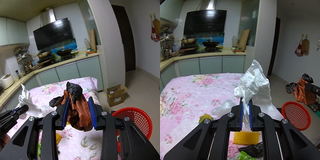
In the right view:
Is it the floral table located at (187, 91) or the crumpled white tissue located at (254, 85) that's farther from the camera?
floral table
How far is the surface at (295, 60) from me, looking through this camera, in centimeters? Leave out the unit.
156.8
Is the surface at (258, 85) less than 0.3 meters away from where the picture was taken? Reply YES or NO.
YES
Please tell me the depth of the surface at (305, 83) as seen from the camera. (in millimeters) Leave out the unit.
133
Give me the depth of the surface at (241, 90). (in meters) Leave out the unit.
0.126
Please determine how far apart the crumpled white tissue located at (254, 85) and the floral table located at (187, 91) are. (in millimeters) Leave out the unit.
406
